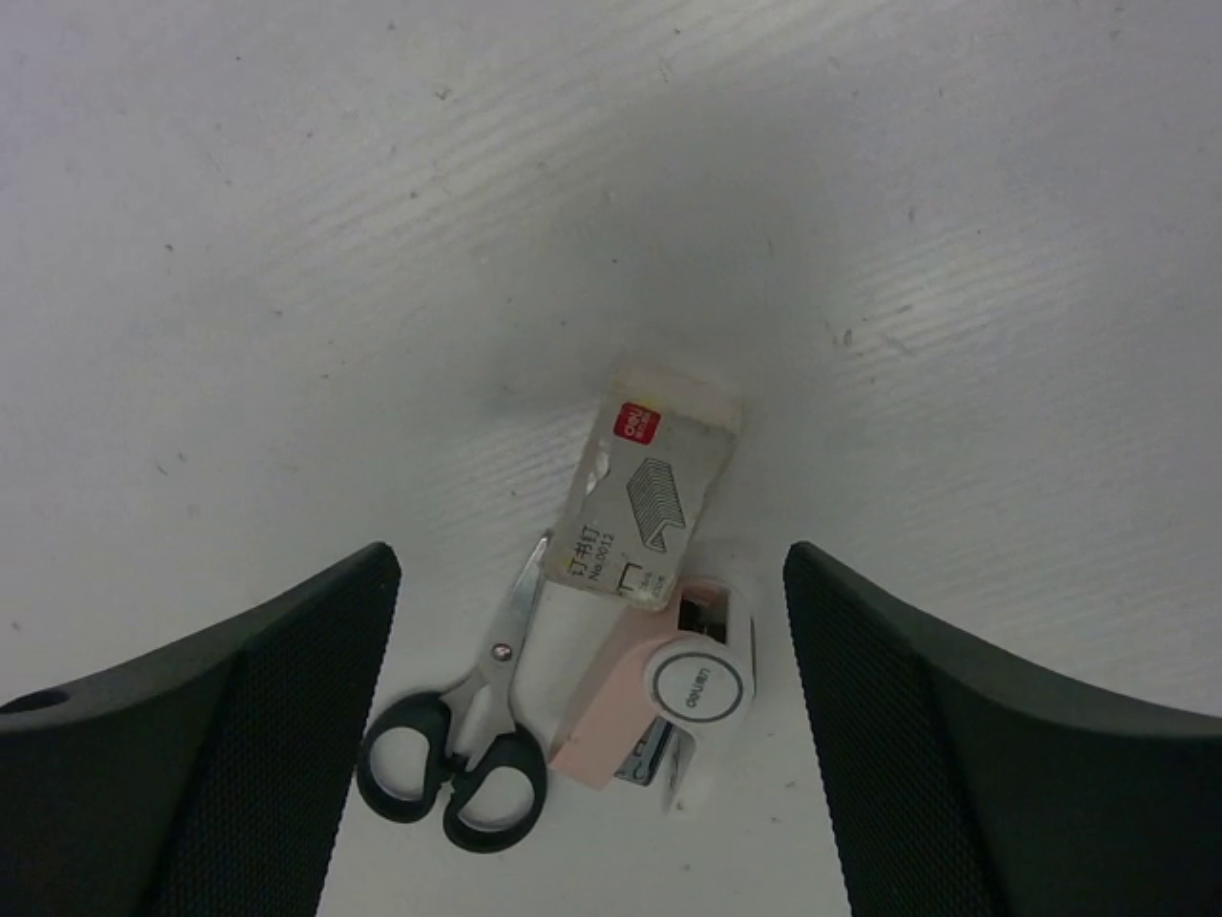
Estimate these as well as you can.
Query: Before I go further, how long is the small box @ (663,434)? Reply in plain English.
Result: 2.1 inches end to end.
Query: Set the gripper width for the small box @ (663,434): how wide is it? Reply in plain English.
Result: It measures about 1.1 inches.
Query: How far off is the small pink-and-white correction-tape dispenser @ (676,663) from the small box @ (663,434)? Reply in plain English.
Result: approx 2.2 inches
